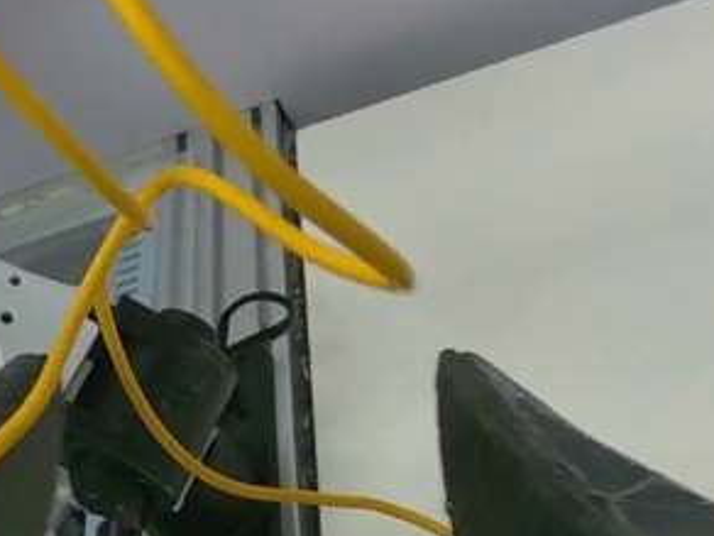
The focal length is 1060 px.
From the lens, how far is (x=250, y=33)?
2.354 feet

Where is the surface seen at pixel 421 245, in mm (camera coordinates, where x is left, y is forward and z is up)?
(-36, 628, 13)

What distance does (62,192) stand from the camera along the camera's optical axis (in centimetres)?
78.1

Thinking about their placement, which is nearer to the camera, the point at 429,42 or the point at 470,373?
the point at 470,373

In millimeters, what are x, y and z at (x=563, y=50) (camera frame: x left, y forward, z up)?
(-129, 685, 139)

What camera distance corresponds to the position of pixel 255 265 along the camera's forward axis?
66.4 cm

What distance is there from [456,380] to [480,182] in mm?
513

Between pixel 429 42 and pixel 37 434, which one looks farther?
pixel 429 42

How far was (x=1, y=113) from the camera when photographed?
0.746 m

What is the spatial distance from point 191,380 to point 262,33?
0.335 metres

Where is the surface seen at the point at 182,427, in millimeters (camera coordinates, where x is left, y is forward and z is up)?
(76, 449, -68)

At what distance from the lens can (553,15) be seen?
0.729m

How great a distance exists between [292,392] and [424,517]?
10.8cm

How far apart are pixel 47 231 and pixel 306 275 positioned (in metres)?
0.229

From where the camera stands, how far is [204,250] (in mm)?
687

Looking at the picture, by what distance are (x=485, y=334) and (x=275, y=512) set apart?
146mm

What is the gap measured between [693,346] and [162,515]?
0.267 meters

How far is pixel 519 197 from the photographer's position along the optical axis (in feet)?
2.044

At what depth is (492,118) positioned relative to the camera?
2.200 ft

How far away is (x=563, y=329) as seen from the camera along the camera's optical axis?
56.0cm
